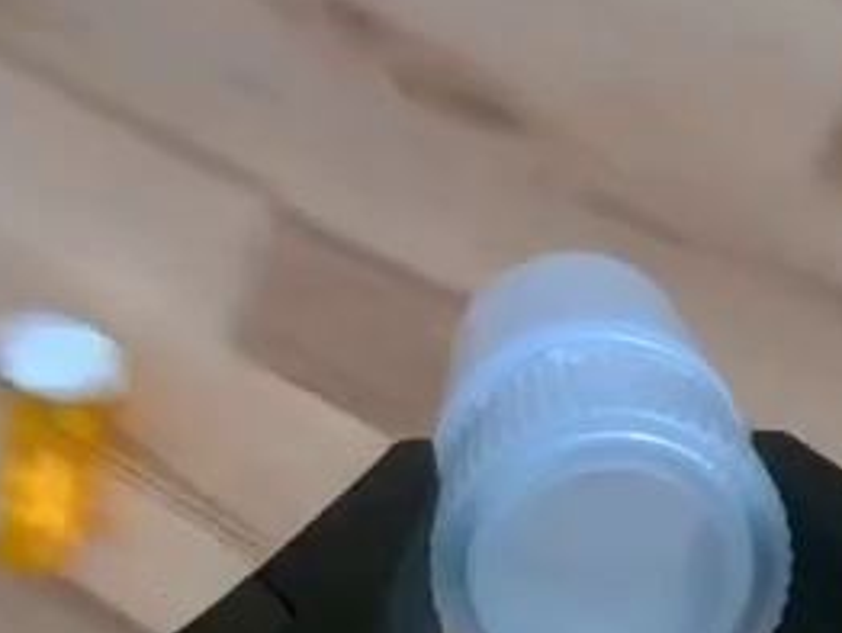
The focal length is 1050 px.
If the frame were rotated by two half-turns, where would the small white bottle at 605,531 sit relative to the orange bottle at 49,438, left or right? right
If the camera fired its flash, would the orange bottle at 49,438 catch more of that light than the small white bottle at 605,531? no
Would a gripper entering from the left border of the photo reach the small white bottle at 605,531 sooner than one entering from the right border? no
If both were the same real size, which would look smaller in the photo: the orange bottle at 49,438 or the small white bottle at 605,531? the orange bottle
